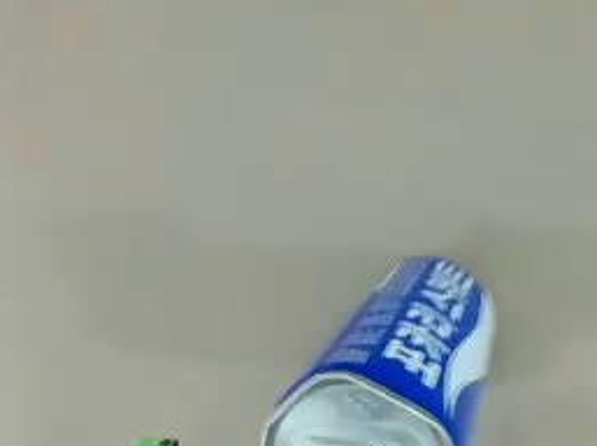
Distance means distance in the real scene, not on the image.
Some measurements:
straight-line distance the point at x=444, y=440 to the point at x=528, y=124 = 14.8 centimeters
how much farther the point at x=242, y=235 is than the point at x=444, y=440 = 14.9 centimeters
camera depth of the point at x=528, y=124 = 30.0 centimeters
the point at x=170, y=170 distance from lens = 34.6 centimeters
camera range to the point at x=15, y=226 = 37.6 centimeters
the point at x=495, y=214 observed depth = 31.0 centimeters
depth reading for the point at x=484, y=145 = 30.7 centimeters
